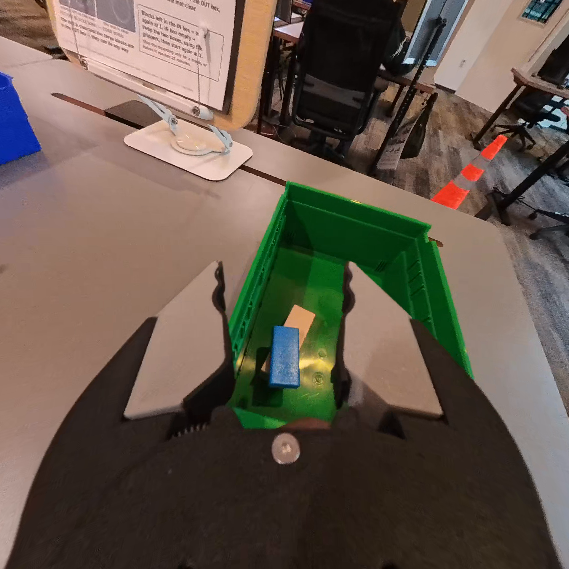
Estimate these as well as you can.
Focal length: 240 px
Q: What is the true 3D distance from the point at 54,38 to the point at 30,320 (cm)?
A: 417.6 centimetres
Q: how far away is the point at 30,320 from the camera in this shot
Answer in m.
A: 0.258 metres
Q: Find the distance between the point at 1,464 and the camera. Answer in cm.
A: 19.3 centimetres
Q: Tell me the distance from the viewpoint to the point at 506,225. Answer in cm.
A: 217.6 centimetres
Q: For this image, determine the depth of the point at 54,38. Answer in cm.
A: 257.2 centimetres
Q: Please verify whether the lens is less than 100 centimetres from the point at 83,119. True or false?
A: True
